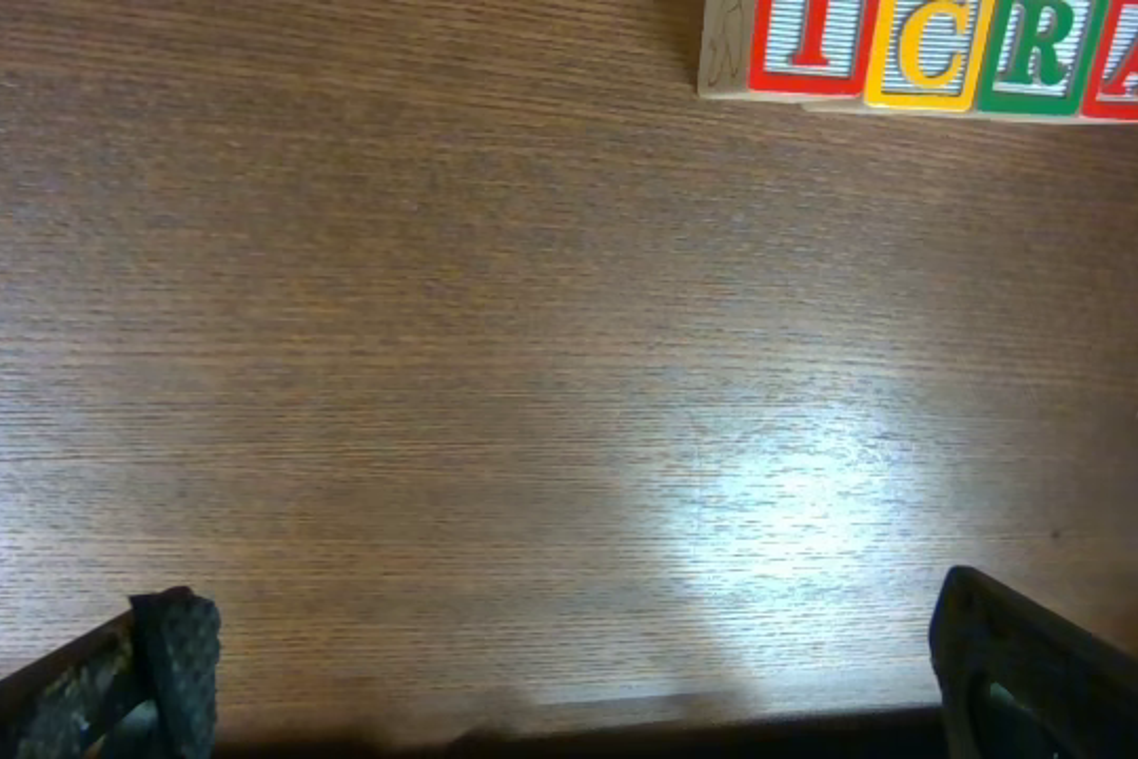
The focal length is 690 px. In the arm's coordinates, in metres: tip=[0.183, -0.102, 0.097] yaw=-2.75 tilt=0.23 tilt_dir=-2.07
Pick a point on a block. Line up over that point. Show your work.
Block: at (785, 45)
Where the gripper would land: (483, 379)
Error right in the picture ≈ 0.068 m
Error up in the picture ≈ 0.087 m
Picture right, in the arm's axes = (cos(yaw), sin(yaw)) = (cos(-2.75), sin(-2.75)) = (-0.924, -0.382)
Picture up, in the arm's axes = (-sin(yaw), cos(yaw)) = (0.382, -0.924)
Move = error right * picture right + error up * picture up = 0.068 * (-0.924, -0.382) + 0.087 * (0.382, -0.924) = (-0.030, -0.106) m
Target = tip + move = (0.183, -0.102) + (-0.030, -0.106) = (0.153, -0.208) m
Length of the move = sqrt((-0.030)^2 + (-0.106)^2) = 0.110 m
Lined up to begin with (within 0.02 m)? 0.110 >= 0.02, so no
